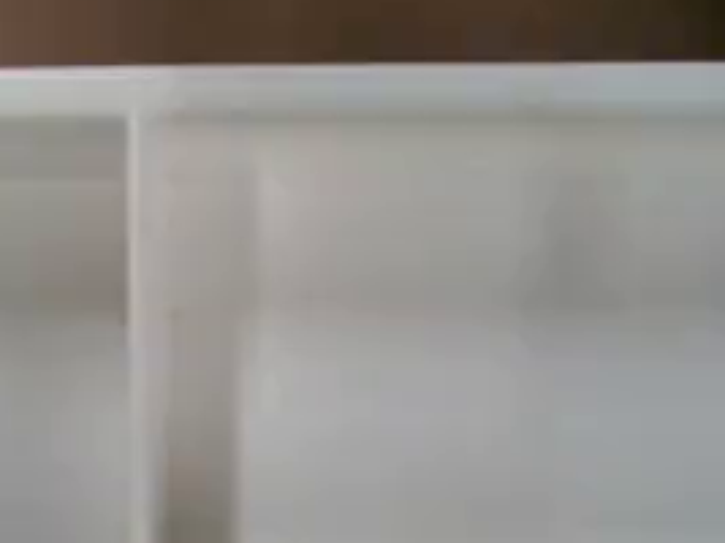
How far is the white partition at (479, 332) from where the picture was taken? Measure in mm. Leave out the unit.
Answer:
170
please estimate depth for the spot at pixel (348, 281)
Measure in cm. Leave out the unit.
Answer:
16.7
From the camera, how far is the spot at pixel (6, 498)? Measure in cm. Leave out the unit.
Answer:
15.3
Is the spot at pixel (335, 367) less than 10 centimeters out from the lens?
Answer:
No
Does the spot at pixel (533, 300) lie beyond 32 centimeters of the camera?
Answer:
No
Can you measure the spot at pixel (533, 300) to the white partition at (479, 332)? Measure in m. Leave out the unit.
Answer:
0.010
